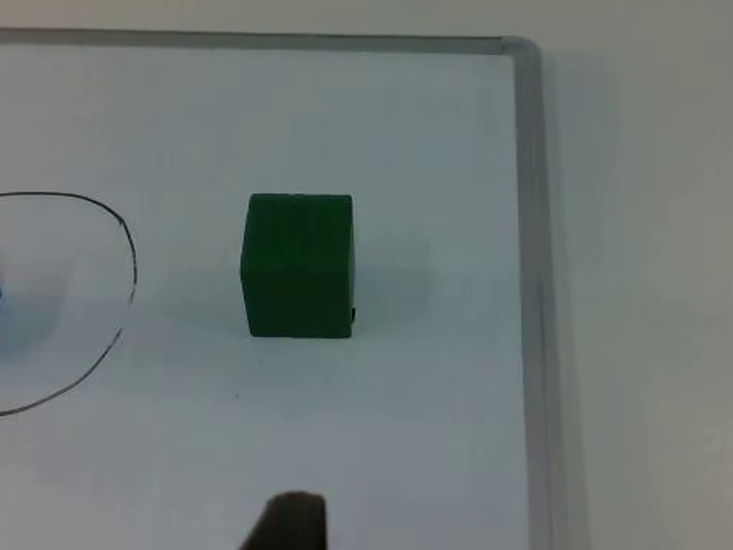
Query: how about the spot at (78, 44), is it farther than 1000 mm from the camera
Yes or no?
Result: no
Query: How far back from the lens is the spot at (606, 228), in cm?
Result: It's 51.2 cm away.
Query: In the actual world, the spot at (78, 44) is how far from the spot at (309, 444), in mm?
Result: Straight line: 339 mm.
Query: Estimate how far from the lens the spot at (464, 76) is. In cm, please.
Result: The spot at (464, 76) sits about 59.5 cm away.
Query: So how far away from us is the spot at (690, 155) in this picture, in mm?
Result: I'd estimate 546 mm.
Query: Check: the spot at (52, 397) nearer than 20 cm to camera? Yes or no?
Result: no
